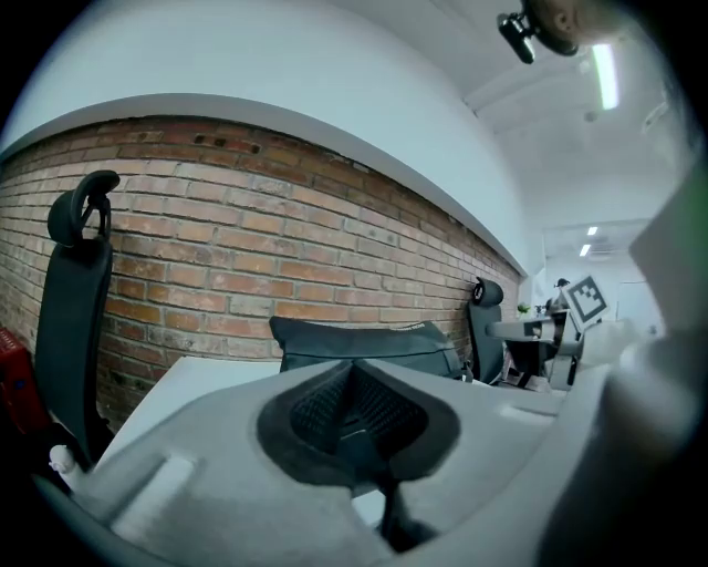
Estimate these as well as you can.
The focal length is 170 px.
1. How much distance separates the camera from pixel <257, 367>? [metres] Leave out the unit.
0.396
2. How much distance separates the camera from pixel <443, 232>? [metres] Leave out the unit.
0.796
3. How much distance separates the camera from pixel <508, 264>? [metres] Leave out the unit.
1.425
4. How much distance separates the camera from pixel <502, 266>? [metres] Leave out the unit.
1.325
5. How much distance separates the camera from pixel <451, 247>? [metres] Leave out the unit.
0.838
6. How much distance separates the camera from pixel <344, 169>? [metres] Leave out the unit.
0.528
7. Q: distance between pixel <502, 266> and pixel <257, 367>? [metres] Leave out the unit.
2.005
